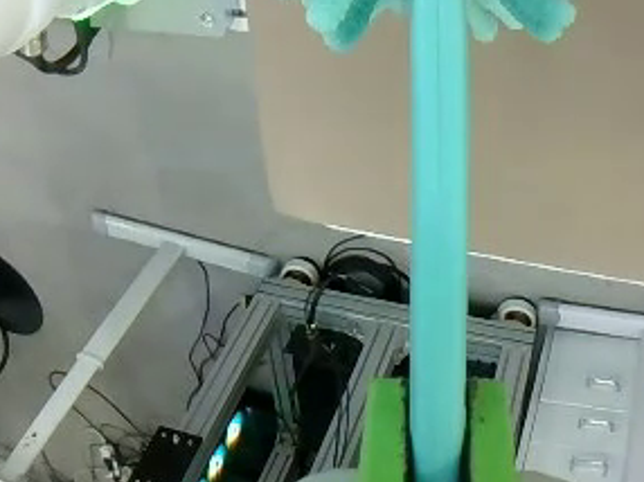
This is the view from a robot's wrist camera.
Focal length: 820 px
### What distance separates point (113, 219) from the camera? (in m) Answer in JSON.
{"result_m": 1.791}

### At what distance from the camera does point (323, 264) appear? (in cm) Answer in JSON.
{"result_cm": 160.1}

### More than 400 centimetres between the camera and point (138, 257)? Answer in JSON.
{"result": false}

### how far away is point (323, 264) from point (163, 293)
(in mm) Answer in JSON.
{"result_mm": 432}

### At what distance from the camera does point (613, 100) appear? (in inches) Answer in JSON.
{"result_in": 15.6}

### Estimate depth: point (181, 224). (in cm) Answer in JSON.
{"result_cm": 171.6}

